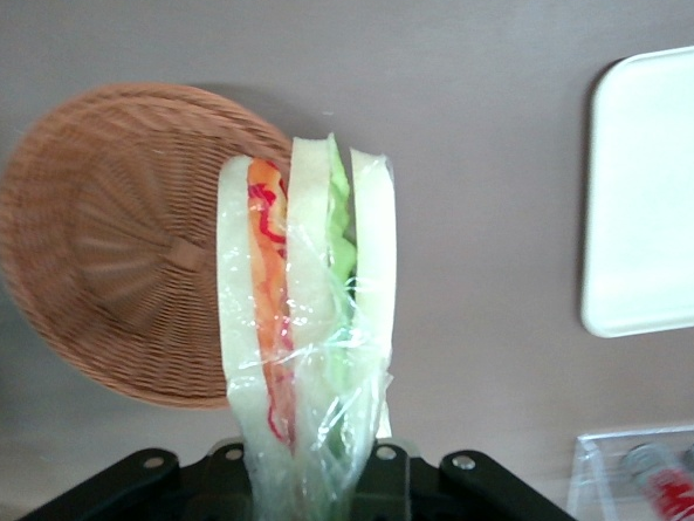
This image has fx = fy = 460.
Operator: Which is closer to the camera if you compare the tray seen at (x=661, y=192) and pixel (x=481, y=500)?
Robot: Pixel (x=481, y=500) sits closer.
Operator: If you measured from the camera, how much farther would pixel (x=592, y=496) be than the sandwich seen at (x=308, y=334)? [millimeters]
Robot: Pixel (x=592, y=496) sits 445 millimetres further back.
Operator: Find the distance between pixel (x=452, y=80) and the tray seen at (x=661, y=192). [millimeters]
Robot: Approximately 219 millimetres.
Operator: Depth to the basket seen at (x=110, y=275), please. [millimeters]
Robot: I'd say 432 millimetres.
